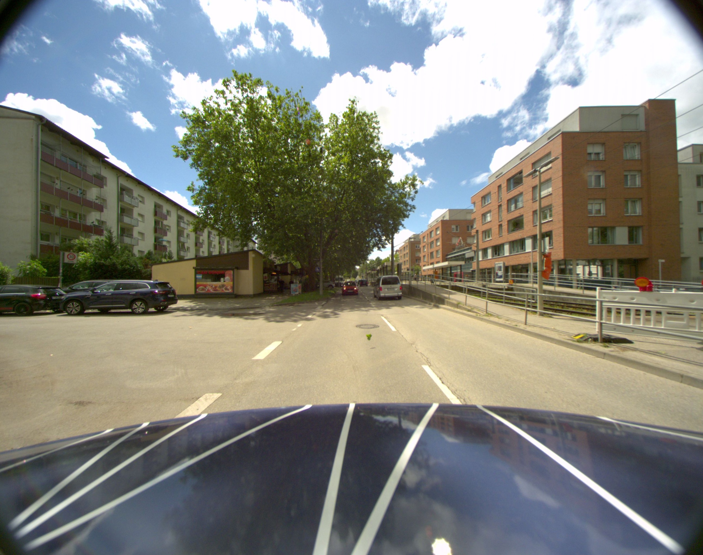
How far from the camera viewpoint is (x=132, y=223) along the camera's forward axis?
34154mm

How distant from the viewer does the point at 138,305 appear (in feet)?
39.2

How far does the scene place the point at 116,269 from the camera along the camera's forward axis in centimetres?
1935

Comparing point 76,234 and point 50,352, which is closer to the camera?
point 50,352

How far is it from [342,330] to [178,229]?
2109 inches

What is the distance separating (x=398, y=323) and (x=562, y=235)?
25.5 m

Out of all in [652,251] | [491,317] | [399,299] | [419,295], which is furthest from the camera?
[652,251]

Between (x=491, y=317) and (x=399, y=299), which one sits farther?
(x=399, y=299)

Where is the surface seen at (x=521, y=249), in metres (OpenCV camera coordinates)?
(21.07, -3.87, 30.84)

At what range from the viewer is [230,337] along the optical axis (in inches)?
296

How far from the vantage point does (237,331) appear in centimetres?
832

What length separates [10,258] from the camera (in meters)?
20.8

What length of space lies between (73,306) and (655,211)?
4518 cm

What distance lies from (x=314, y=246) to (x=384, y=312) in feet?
47.7

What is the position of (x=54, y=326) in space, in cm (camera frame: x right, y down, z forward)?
(-1121, 175, 928)

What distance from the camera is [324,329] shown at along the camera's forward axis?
854 centimetres

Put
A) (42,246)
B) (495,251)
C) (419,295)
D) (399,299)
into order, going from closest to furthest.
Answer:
(419,295) < (399,299) < (42,246) < (495,251)

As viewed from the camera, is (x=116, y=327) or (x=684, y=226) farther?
(x=684, y=226)

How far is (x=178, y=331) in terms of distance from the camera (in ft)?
27.5

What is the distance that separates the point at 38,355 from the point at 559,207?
35.3 m

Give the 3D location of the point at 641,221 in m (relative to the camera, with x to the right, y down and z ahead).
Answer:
(28.49, -5.77, 24.33)

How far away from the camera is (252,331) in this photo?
8.35 meters

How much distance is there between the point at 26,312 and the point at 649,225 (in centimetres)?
4640
